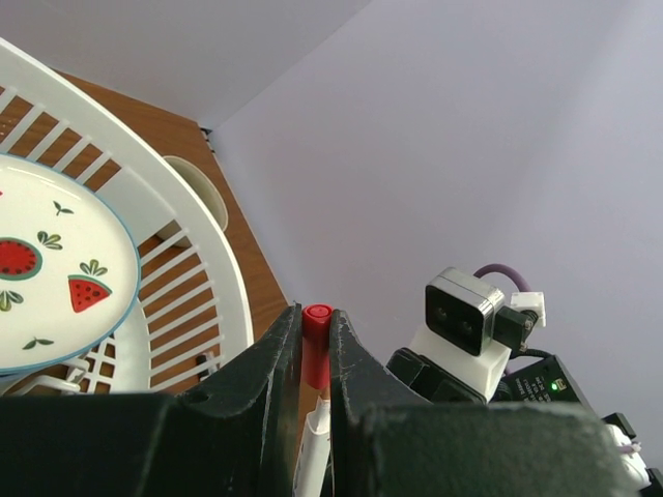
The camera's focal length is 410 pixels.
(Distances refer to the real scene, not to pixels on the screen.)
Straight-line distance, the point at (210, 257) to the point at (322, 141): 488 mm.
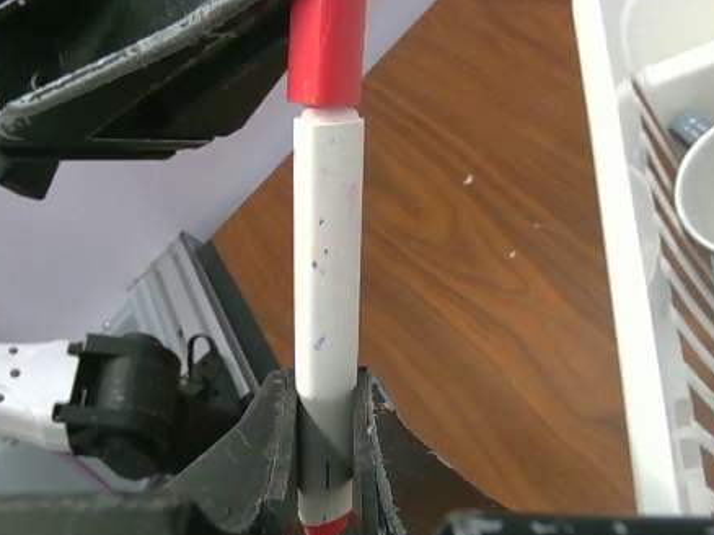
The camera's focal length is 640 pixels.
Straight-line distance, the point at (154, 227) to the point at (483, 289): 409 mm.
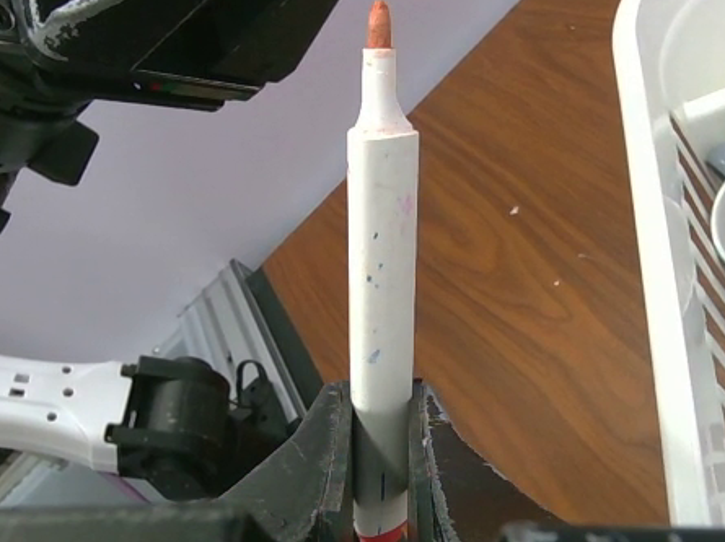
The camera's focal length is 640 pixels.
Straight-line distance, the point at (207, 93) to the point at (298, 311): 471 mm.
